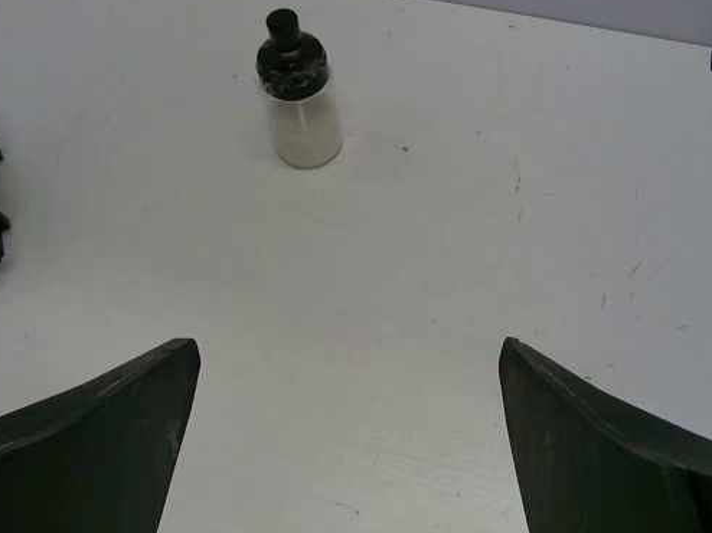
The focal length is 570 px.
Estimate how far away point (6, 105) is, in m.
0.600
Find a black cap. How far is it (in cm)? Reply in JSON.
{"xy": [294, 72], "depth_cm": 44.6}
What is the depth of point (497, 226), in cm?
50.0
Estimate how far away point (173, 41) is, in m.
0.632
